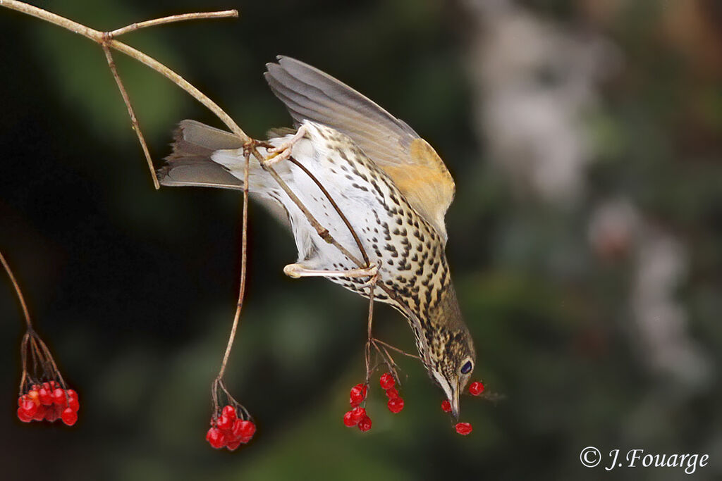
**depth of the bird seen at x=362, y=191
Measure in centimetres. Answer in JSON.**
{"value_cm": 61.8}

**What's the depth to pixel x=124, y=329 (centimetres)? Answer in JSON.**
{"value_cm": 79.7}

**Please tell me the depth of pixel x=644, y=13 as seen from the camera. Measure in centimetres. Answer in JSON.**
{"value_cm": 80.1}

**I'd like the distance from the camera to pixel x=496, y=387. Measure in centimetres. Answer in JSON.**
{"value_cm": 80.1}

**The bird seen at x=362, y=191 from pixel x=644, y=13, distance (centimetres)? Answer in JSON.**
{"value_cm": 29.3}

**how far away is pixel x=619, y=63 from the camera in this shot
Measure in centimetres. Answer in JSON.**
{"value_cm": 81.0}

